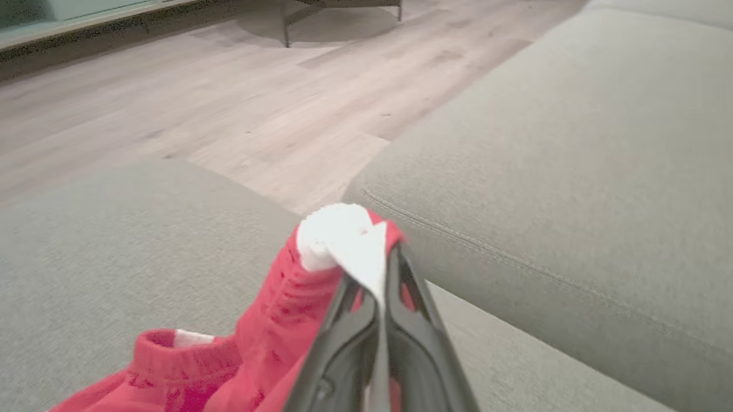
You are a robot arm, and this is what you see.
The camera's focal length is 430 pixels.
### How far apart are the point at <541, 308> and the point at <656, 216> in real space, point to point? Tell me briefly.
Around 16.2cm.

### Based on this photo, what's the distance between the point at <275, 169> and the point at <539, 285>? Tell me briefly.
88.9cm

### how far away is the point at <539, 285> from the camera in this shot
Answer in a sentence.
The depth is 42.5cm.

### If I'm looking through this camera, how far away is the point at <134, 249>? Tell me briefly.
38.9cm from the camera.

